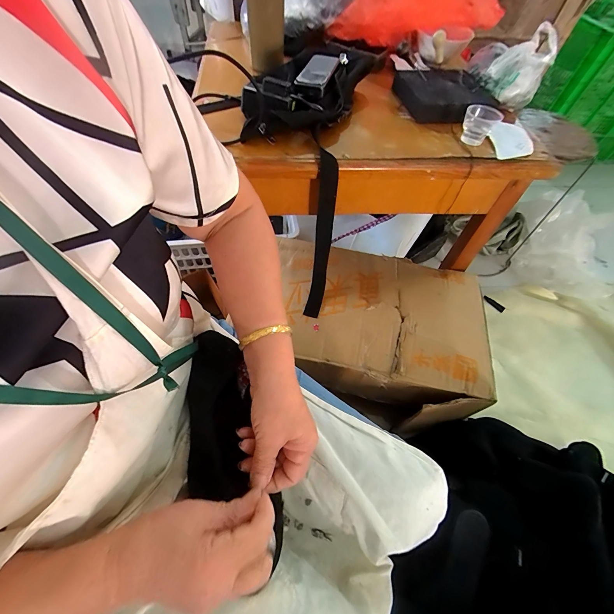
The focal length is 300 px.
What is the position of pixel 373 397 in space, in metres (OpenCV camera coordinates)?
(0.154, 0.208, 0.686)

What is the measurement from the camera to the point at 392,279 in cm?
66.7

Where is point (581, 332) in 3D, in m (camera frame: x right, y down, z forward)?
(0.911, 0.083, 0.984)

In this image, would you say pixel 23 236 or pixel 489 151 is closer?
pixel 23 236

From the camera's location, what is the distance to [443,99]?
496mm

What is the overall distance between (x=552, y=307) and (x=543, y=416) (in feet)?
1.306

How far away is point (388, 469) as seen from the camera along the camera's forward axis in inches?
13.41

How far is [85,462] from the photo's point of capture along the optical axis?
0.215 m

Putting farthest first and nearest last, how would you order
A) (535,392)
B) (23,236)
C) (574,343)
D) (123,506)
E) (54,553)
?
(574,343) → (535,392) → (123,506) → (54,553) → (23,236)

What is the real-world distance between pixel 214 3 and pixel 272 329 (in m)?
0.930

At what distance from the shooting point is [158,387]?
27.7 centimetres

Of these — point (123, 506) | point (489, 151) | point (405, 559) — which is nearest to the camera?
point (123, 506)

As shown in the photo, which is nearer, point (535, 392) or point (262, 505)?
point (262, 505)

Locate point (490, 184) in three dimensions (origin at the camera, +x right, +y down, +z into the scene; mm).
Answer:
(315, -210, 509)

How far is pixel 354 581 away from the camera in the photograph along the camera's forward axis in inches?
14.17

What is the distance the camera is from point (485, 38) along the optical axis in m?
0.831

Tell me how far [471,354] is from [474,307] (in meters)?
0.124

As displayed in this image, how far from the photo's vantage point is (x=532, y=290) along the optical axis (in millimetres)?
1043

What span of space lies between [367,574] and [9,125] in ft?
1.723

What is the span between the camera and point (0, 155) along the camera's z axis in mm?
139

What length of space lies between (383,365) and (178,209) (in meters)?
0.467

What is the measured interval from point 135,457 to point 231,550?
0.111 meters

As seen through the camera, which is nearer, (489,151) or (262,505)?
(262,505)
